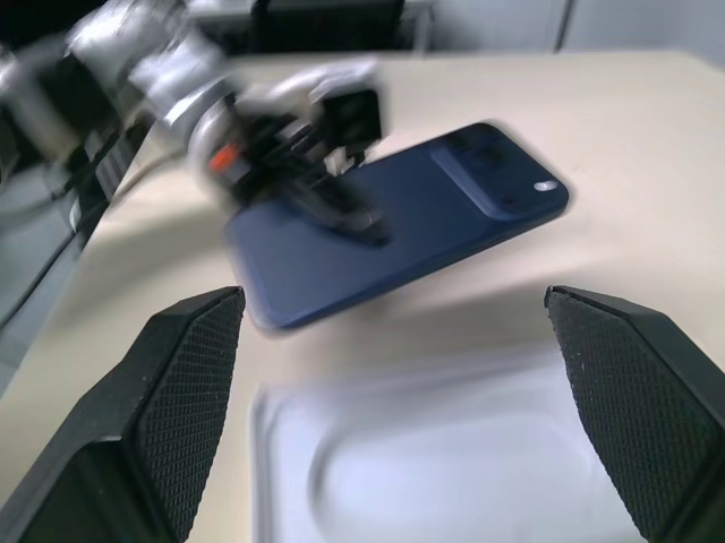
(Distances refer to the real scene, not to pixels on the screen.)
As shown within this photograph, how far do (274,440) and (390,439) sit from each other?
0.052 meters

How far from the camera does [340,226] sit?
20.3cm

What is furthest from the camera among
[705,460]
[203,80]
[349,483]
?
[203,80]

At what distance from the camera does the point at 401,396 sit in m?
0.217

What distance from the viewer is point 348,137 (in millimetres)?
268

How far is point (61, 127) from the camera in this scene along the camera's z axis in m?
0.276

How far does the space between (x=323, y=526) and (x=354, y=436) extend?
0.040 meters

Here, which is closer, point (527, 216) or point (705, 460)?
point (705, 460)

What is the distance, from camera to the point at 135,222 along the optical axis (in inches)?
13.36

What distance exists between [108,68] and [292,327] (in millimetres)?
215

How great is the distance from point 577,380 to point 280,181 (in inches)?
6.80

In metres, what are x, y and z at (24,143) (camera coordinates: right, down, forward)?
(-0.203, -0.078, 0.270)

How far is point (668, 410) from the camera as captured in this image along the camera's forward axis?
63 millimetres

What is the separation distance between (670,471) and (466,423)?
0.487ft

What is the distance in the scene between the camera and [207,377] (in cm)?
7.8

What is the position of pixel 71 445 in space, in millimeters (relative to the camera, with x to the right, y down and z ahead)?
(-35, 22, 55)

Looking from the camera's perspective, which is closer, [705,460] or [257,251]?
[705,460]

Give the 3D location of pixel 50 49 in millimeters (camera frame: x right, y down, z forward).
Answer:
(-186, -135, 268)

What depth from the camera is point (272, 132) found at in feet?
0.769

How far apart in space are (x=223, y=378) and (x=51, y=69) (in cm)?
27.1

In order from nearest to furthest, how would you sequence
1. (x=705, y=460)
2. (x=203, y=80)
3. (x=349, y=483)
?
(x=705, y=460) < (x=349, y=483) < (x=203, y=80)

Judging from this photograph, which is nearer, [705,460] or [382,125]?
[705,460]

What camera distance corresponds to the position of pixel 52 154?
0.285 meters
